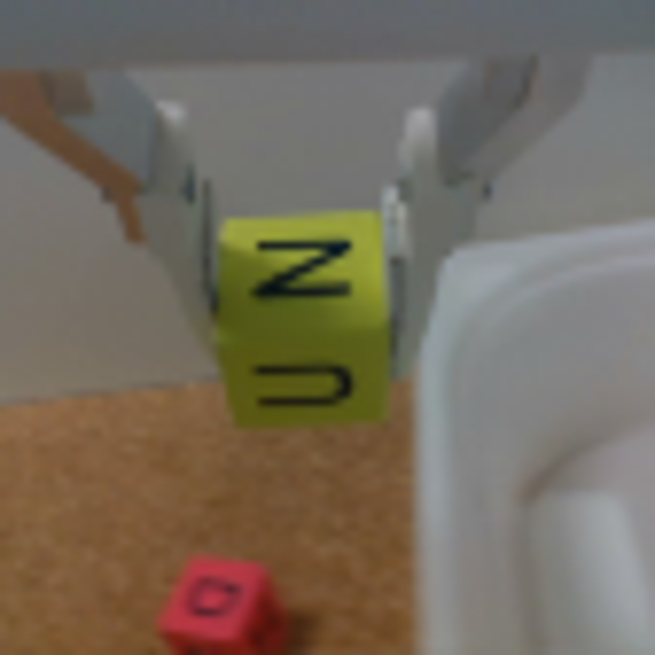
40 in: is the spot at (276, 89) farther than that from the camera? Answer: no
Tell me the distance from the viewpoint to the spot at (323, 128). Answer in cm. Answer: I'd estimate 44 cm.
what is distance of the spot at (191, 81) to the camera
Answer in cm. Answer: 43 cm from the camera.
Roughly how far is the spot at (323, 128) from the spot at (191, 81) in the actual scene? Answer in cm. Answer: Straight line: 7 cm.
